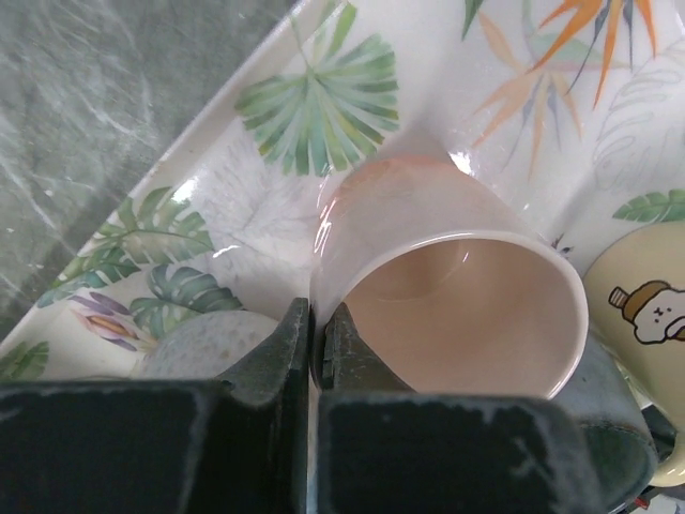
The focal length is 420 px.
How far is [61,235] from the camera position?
21.3cm

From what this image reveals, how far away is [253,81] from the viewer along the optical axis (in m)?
0.172

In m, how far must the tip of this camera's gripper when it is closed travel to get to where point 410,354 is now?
0.055

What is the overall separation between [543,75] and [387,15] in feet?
0.237

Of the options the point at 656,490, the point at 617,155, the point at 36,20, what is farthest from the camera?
the point at 656,490

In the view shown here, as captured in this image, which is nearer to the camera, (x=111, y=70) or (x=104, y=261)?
(x=111, y=70)

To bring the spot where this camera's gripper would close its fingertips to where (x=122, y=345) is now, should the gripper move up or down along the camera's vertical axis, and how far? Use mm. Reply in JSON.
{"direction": "down", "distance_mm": 31}

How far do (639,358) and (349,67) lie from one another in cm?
18.3

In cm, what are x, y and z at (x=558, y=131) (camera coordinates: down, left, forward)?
(-5.9, -10.0, 19.1)

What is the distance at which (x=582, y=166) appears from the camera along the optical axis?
0.200 meters

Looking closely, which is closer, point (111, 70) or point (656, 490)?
point (111, 70)

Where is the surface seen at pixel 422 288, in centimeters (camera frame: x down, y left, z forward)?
(1.5, -4.2, 22.1)

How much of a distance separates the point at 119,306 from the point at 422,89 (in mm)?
192

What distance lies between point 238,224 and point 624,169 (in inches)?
7.49

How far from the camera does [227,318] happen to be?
0.202 meters

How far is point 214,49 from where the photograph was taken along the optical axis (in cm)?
17.4

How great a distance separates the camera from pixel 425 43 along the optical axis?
17.1 cm

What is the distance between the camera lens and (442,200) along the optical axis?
14.0cm

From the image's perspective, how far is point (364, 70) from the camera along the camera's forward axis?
0.175m

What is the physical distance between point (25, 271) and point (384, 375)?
22.8 centimetres

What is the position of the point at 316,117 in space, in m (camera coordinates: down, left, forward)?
(-0.062, 0.011, 0.183)

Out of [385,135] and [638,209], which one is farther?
[638,209]

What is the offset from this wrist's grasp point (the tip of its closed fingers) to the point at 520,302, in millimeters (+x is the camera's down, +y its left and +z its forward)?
(-2, -68, 12)

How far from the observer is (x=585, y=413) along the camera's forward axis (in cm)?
15.8

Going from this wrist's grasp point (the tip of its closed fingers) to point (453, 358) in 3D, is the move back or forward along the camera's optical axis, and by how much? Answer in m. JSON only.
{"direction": "forward", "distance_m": 0.031}

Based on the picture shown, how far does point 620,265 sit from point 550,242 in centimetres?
3.5

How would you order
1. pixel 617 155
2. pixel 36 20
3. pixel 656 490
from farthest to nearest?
pixel 656 490 → pixel 617 155 → pixel 36 20
